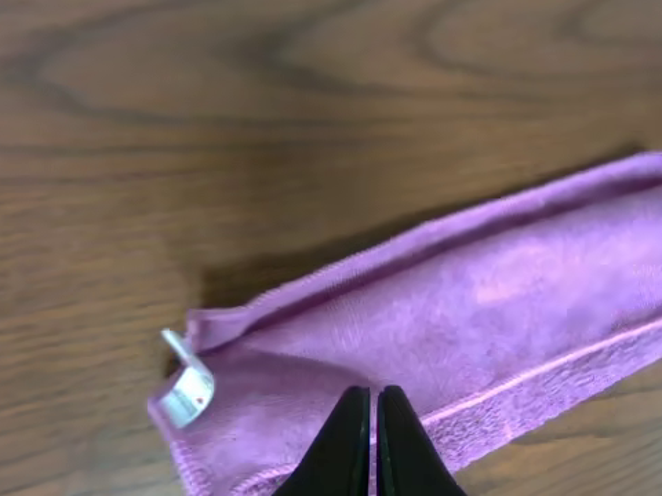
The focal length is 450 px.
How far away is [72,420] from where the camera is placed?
0.662 feet

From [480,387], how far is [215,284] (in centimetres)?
13.9

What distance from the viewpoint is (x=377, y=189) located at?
0.786ft

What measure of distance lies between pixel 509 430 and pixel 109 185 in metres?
0.230

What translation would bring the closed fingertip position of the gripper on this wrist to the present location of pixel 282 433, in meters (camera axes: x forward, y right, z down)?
(0.085, -0.027, 0.040)

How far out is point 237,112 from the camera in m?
0.236

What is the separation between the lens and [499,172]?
0.826 ft

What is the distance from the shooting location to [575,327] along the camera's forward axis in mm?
229

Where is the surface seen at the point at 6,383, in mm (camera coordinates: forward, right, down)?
(201, -137, 58)

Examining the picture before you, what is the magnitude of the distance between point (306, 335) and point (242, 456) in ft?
0.184

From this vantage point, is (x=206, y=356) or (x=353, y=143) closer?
(x=206, y=356)

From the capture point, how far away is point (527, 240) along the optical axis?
0.226 m

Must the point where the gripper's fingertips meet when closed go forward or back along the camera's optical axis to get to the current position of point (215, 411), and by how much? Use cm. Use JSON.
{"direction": "forward", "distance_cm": 8.4}

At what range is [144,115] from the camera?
0.754 ft

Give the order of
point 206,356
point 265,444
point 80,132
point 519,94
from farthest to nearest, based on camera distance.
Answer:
point 519,94
point 80,132
point 206,356
point 265,444

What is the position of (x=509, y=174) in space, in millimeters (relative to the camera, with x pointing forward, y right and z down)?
(253, 104, -43)

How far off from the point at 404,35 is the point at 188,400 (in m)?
0.224

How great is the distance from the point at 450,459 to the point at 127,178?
0.206 meters

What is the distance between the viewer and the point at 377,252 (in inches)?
8.84

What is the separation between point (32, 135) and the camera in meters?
0.221

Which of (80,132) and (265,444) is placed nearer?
(265,444)

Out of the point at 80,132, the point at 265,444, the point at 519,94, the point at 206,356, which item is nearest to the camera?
the point at 265,444

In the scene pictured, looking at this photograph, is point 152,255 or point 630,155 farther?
point 630,155

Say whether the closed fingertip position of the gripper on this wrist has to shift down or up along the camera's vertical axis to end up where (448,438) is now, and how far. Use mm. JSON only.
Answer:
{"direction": "down", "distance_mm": 58}

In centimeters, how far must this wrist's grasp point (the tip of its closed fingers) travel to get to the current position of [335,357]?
11.3

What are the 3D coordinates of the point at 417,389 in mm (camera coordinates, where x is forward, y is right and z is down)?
(211, 41, 68)

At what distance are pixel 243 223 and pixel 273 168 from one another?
3.3 cm
